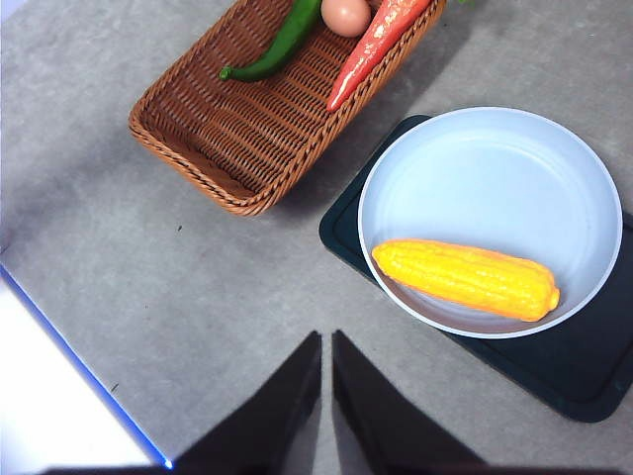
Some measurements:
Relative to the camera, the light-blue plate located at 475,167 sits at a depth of 40 centimeters.
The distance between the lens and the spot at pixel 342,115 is 39 centimeters.
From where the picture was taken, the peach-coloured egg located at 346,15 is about 45 centimeters away.
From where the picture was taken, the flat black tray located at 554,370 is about 33 centimeters away.
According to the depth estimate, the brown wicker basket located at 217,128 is 48 centimeters from the camera.
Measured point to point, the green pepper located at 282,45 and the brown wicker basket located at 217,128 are 11 centimeters apart.
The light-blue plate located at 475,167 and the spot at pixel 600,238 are 11 centimeters apart.
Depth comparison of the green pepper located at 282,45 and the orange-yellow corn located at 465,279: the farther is the green pepper.
